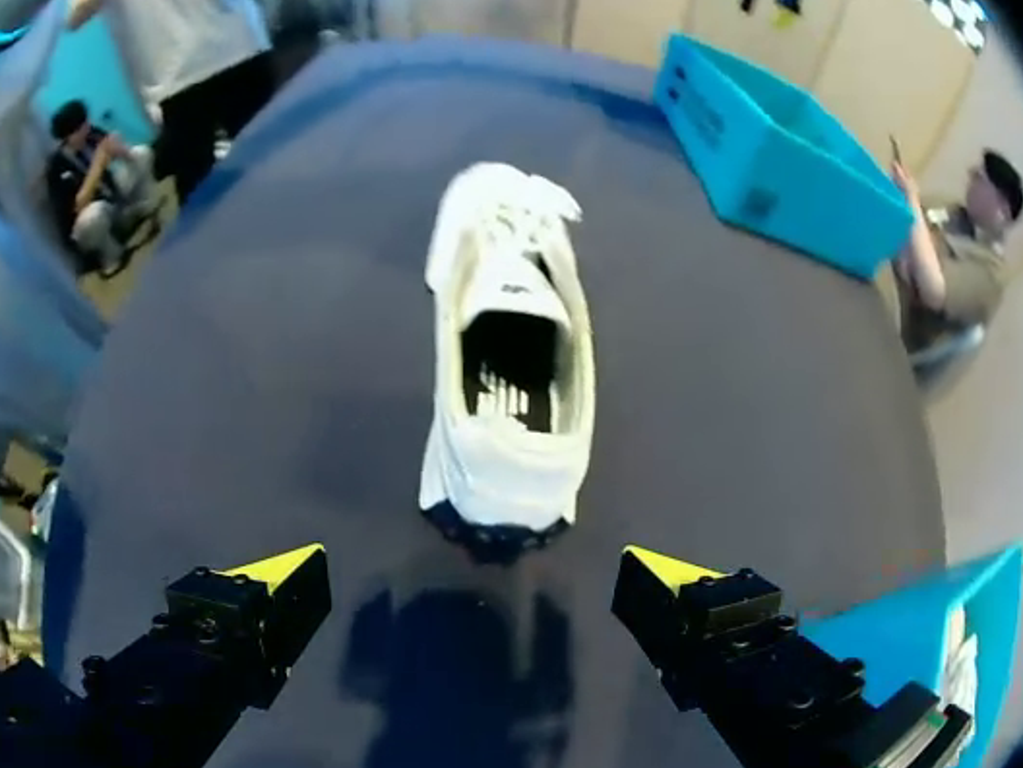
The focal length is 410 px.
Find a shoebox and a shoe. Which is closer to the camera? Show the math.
Shoebox: pixel (785, 175), depth ≈ 28.2 cm
Shoe: pixel (506, 462), depth ≈ 15.1 cm
Comparison: 15.1 < 28.2
Closer to the camera: shoe
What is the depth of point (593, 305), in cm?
30.8
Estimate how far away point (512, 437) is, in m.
0.150
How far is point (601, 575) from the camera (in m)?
0.226
